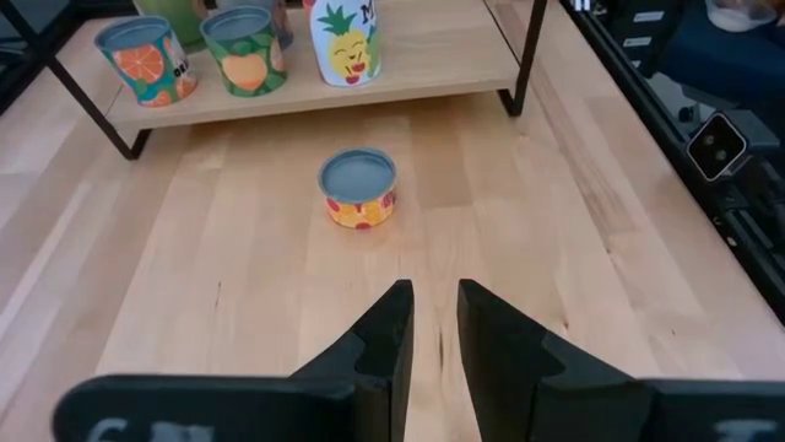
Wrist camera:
What depth would a depth sensor at the camera report for the can near [358, 173]? Report lengths in cm.
34.4
What's the can near [358, 173]'s width? Report lengths in cm.
6.1
